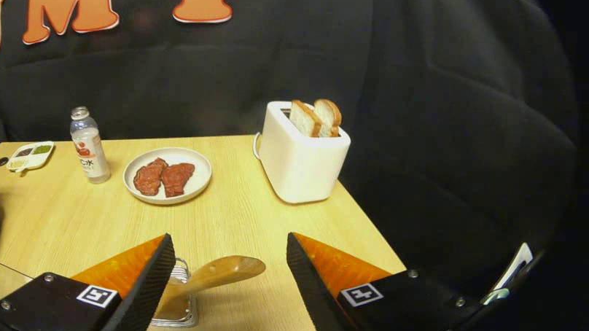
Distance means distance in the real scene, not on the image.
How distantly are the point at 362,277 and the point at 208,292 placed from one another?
271 mm

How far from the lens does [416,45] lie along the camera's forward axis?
1.814 ft

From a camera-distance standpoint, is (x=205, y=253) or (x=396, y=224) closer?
(x=205, y=253)

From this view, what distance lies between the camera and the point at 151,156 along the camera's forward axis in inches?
19.82

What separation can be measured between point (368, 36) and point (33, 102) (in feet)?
3.903

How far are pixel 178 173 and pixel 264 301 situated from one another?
36.1cm

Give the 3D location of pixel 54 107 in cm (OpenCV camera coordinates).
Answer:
(-73.2, -18.2, 41.7)

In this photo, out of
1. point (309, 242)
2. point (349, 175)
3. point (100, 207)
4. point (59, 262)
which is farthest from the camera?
point (349, 175)

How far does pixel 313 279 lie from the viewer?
0.346 ft

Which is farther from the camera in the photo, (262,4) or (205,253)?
(262,4)

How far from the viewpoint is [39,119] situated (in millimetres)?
408

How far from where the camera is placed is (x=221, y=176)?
526mm

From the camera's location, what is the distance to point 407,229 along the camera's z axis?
2.306ft

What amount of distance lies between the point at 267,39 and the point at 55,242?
2.520ft

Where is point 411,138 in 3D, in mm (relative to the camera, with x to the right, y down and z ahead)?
(374, -77, 668)

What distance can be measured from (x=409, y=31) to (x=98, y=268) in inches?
33.15

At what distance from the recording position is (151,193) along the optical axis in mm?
410

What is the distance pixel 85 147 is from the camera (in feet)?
1.095

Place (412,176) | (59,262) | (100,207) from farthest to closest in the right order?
1. (412,176)
2. (100,207)
3. (59,262)

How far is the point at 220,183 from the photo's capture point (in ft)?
1.647

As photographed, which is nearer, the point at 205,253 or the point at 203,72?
the point at 205,253

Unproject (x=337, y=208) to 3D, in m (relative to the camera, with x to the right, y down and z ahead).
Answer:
(0.096, 0.103, 0.493)

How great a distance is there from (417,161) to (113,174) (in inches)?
33.11
